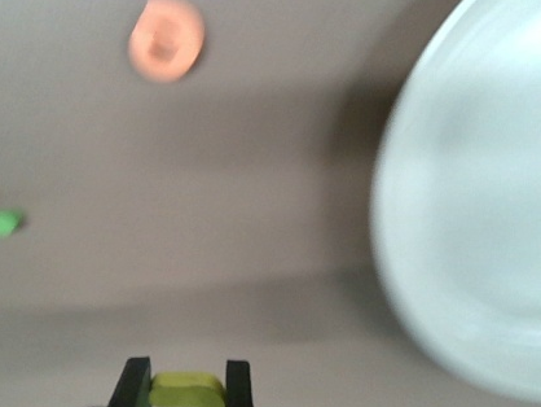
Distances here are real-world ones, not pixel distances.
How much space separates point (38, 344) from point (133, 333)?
0.150 feet

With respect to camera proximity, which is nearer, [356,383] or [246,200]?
[246,200]

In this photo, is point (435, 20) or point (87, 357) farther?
point (87, 357)

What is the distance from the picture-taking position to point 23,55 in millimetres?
184

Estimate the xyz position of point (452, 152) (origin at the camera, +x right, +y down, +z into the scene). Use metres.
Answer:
(0.072, -0.020, 0.207)

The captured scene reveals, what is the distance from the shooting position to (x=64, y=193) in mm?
203

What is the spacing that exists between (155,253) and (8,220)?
0.205ft

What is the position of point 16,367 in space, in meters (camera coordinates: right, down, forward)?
(-0.121, 0.078, 0.227)

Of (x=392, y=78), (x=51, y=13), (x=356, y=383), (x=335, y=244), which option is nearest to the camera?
(x=51, y=13)

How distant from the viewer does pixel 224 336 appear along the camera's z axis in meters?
0.23

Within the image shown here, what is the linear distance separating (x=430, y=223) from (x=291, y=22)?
99mm

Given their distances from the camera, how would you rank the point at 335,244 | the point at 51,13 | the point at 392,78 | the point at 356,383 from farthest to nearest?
1. the point at 356,383
2. the point at 335,244
3. the point at 392,78
4. the point at 51,13

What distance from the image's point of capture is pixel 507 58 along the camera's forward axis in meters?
0.20

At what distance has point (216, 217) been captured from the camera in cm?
21.3

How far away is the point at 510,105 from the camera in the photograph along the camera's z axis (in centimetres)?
20.5

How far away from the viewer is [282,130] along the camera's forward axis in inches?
8.02

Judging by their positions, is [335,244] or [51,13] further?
[335,244]

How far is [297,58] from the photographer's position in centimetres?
19.6

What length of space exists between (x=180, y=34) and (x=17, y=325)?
5.89 inches

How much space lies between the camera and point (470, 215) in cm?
21.8

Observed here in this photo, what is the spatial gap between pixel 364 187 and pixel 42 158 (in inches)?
5.28

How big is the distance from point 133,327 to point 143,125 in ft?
0.31

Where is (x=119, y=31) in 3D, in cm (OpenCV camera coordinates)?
(-5.7, -6.5, 18.6)
